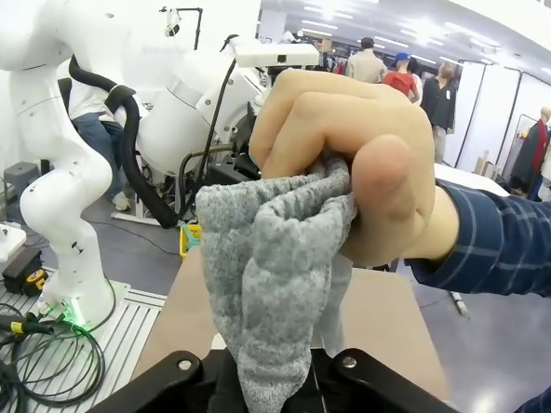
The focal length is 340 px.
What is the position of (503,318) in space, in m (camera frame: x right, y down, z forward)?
(1.673, 0.803, 1.991)

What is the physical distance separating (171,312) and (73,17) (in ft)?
1.87

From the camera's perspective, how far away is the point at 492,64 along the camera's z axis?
14.832 ft

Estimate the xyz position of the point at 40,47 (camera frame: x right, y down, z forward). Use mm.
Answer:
(-394, -273, 428)

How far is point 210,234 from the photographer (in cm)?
8.5

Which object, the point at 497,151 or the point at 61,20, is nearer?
the point at 61,20

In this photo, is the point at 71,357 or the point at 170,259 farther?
the point at 170,259

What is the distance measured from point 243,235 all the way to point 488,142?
223.80 inches

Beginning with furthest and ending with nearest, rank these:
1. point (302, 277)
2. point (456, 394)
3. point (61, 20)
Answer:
point (456, 394) > point (61, 20) > point (302, 277)

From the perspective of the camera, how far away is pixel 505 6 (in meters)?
3.02

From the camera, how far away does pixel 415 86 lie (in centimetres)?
354.0

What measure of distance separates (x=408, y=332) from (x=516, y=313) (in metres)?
2.15

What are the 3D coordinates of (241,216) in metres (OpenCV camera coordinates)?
(-0.009, 0.002, 0.085)

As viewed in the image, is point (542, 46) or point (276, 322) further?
point (542, 46)

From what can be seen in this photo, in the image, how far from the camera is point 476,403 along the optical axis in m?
1.36

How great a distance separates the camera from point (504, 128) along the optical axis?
4.22m

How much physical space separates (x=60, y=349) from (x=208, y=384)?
29.93 inches

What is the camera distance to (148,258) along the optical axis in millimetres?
2131

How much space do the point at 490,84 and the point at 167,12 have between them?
5.02m

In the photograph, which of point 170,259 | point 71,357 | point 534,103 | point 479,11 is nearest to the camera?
point 71,357

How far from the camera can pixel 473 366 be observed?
1.59 m

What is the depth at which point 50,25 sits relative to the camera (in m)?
0.40

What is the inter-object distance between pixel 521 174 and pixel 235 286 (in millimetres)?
4227
